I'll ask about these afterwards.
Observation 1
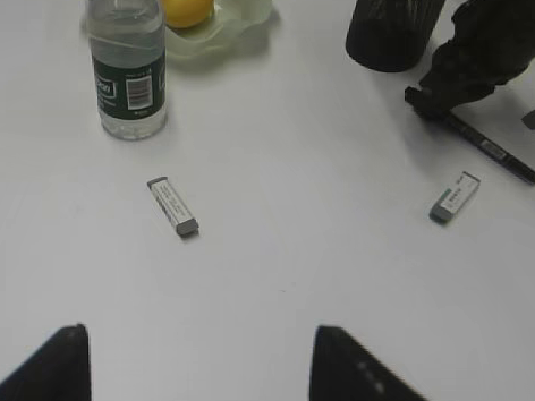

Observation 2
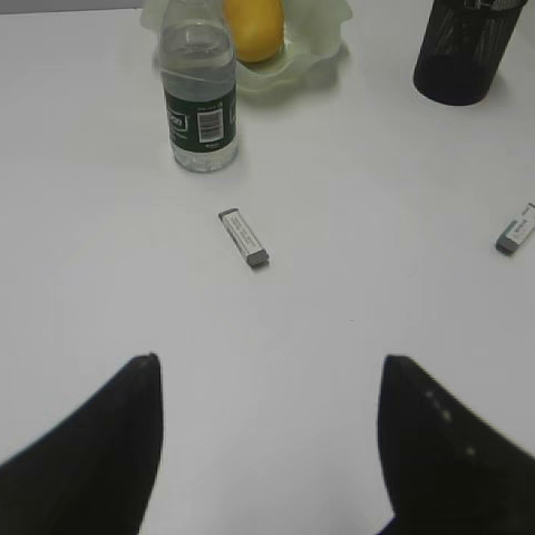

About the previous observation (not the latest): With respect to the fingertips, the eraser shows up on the right side of the frame.
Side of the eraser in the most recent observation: right.
